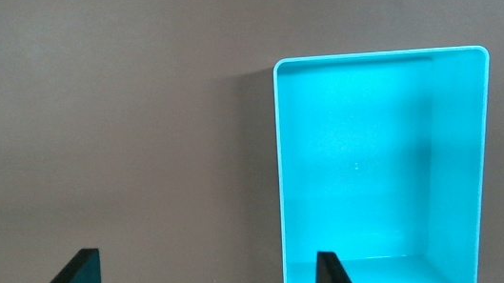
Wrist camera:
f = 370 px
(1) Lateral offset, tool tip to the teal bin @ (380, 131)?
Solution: right: 21.9 centimeters
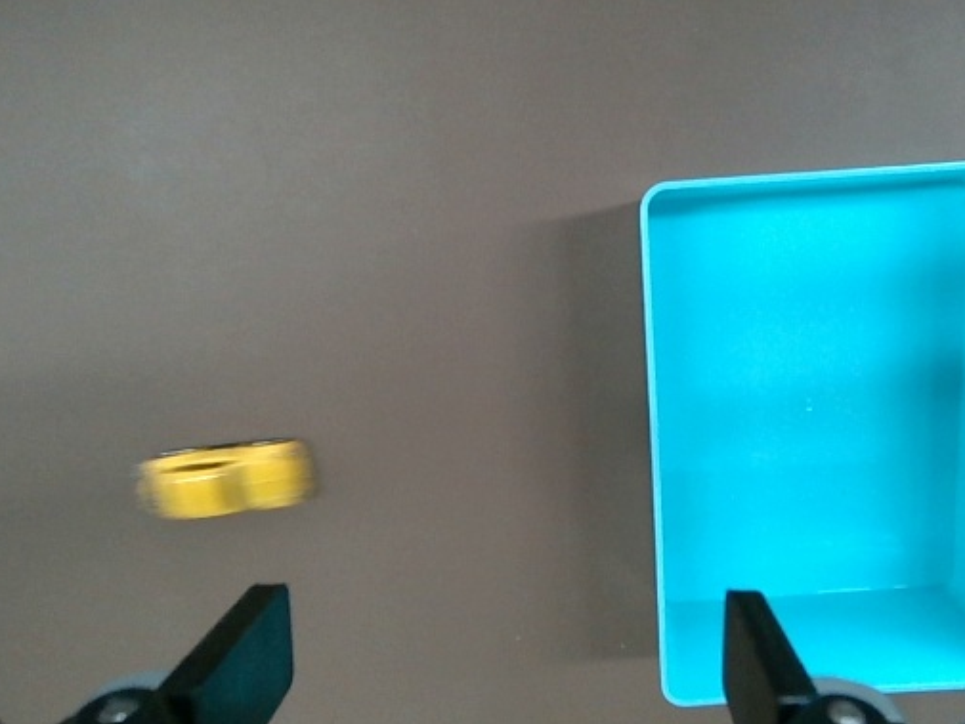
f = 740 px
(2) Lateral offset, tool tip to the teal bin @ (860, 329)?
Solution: right: 21.9 centimeters
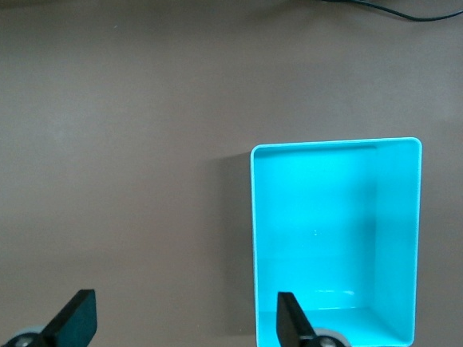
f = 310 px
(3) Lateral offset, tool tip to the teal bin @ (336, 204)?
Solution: right: 23.8 centimeters
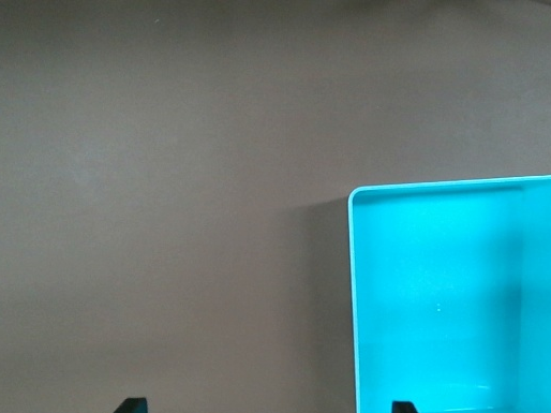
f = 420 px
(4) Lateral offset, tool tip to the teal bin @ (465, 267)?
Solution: right: 22.5 centimeters
